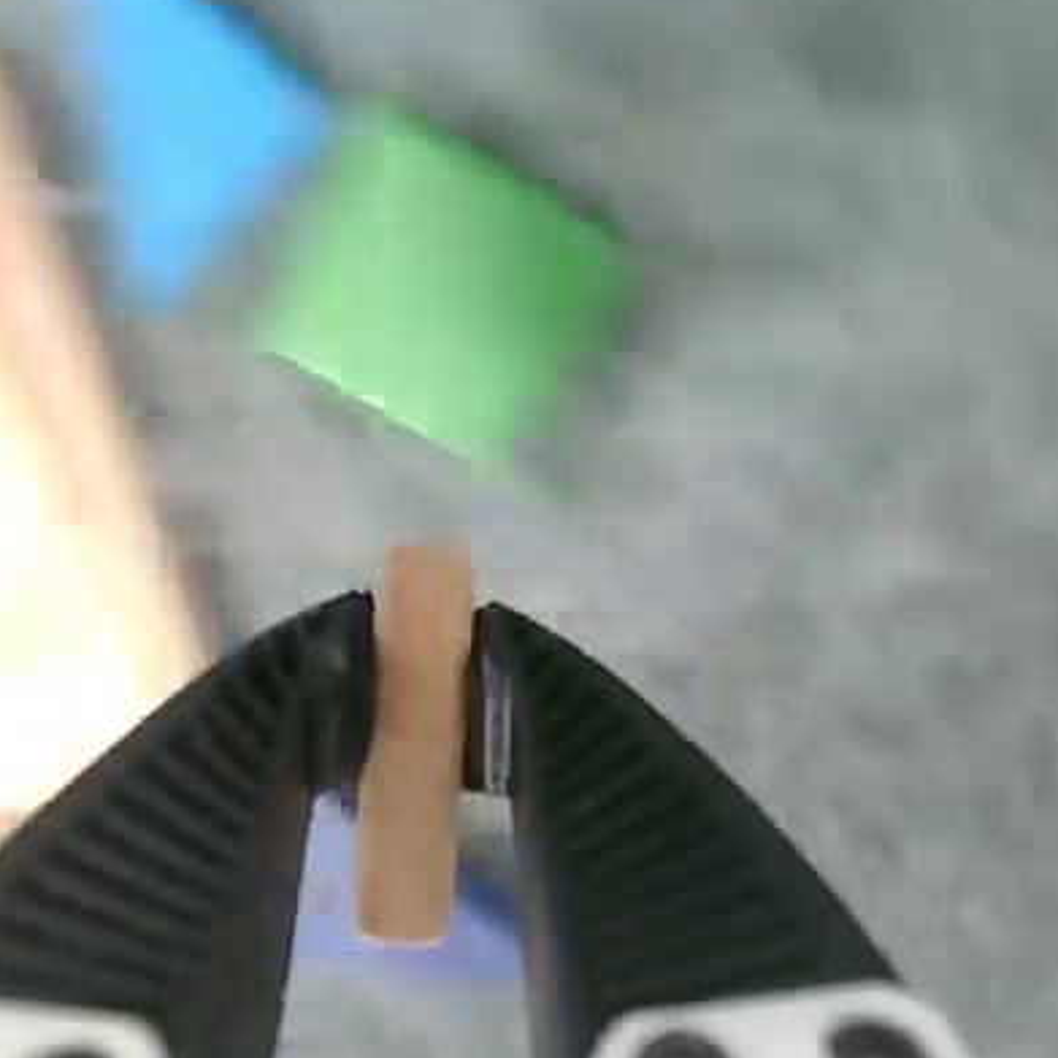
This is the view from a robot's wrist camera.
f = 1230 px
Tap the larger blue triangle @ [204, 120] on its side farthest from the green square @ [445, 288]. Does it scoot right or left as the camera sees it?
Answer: right
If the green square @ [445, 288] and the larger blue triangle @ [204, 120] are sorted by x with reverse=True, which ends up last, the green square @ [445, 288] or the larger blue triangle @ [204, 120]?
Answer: the larger blue triangle
